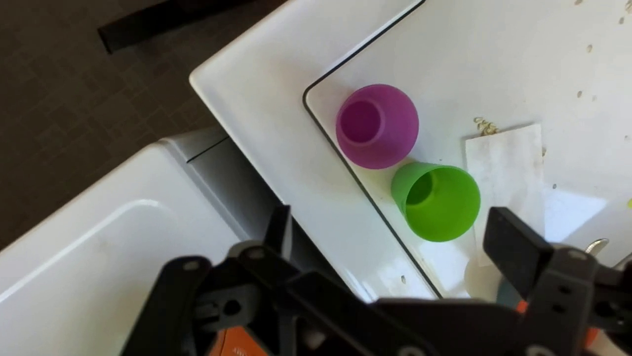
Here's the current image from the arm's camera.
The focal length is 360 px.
1. Depth to the paper sheet at 509,163, please. Answer in centimeters.
43.0 centimeters
2. Where along the depth axis is the lime-green cup at 442,202, counting from the camera? Answer in centimeters.
39.9 centimeters
3. which is nearer, the purple cup at 377,125 or the point at 420,310
The point at 420,310
4. I need to know which of the point at 502,338 and the point at 114,162 is farther from the camera.
The point at 114,162
